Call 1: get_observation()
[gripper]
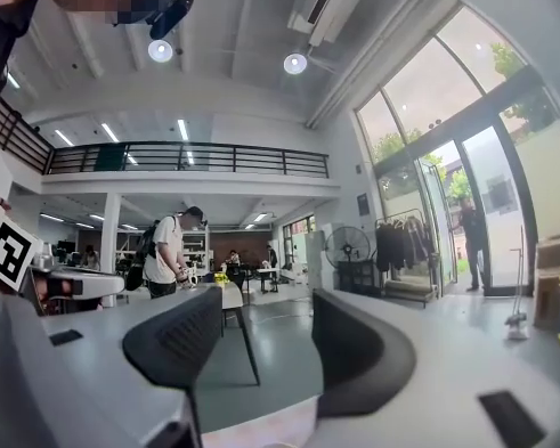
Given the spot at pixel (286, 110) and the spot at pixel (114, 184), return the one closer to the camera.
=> the spot at pixel (114, 184)
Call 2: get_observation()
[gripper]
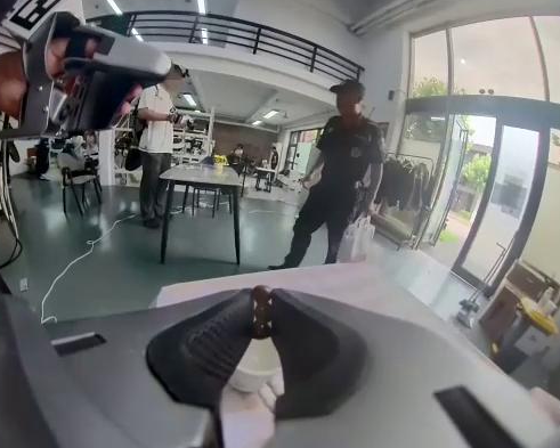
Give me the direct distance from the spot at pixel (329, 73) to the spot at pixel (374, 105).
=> ~1.31 m
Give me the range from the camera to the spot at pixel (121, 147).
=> ~2.38 m
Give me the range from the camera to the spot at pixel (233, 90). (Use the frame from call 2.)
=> ~3.78 m
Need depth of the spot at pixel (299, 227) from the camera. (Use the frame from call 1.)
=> ~7.26 m
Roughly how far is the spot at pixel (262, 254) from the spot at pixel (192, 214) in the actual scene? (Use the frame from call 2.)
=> ~1.30 m
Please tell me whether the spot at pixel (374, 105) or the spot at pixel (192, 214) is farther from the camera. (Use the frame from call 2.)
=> the spot at pixel (374, 105)
